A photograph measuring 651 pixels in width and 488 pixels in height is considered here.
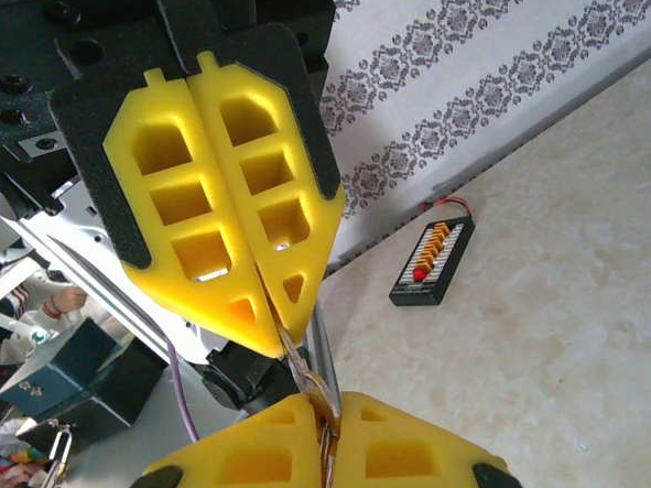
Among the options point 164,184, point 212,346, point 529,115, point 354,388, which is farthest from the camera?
point 529,115

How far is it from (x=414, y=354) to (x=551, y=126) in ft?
1.43

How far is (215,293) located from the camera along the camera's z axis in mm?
92

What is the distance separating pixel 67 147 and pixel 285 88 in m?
0.04

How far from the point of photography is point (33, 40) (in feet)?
0.29

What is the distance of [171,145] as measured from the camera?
9.4 centimetres

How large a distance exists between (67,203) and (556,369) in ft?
1.37

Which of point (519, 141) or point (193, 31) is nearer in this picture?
point (193, 31)

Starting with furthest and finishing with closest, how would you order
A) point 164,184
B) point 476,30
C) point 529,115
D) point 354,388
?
point 529,115 > point 476,30 > point 354,388 > point 164,184

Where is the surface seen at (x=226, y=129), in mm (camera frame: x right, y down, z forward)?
(-22, -25, 95)

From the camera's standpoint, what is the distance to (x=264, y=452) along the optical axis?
0.07 m

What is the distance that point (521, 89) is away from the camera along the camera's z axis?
0.70 m

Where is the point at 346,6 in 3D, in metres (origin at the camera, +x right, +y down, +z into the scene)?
(0.030, -0.340, 0.626)

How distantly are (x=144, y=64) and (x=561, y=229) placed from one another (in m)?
0.49

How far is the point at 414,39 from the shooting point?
655 millimetres

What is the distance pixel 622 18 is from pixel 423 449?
84.0 centimetres

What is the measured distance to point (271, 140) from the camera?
94mm

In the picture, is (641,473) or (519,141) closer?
(641,473)

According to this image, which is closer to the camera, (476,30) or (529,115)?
(476,30)

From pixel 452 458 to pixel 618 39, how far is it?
0.84 meters

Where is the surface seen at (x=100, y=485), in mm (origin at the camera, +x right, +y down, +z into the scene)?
(-335, 360, 624)

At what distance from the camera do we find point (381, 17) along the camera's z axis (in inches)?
25.07

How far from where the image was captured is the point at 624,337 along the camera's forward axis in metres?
0.35
